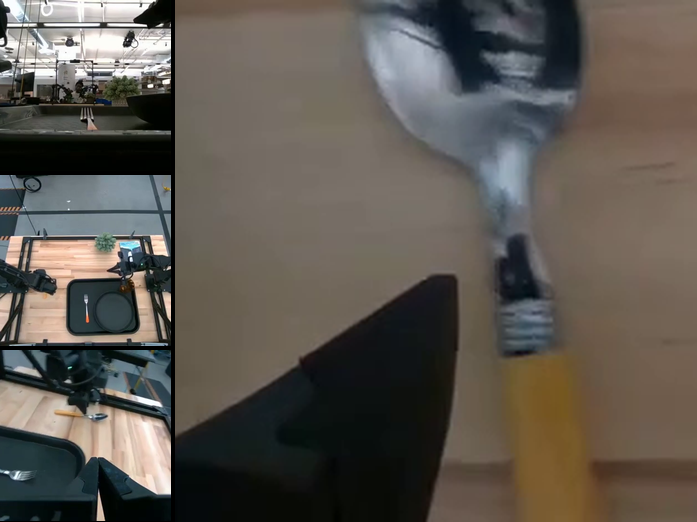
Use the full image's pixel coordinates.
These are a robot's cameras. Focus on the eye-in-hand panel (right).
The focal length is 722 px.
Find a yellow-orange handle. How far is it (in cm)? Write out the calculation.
Position in the image: (551, 463)
Opposite edges: (516, 472), (589, 465)
Apparent span = √((589 − 516)² + (472 − 465)²) = 73 px
True span ≈ 1.5 cm
Depth = focal length × true span / apparent span = 722 × 1.5 / 73 = 14.8 cm
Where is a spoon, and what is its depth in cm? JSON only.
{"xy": [478, 5], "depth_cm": 14.4}
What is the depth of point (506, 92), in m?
0.149
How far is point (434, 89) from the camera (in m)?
0.151
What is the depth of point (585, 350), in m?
0.153
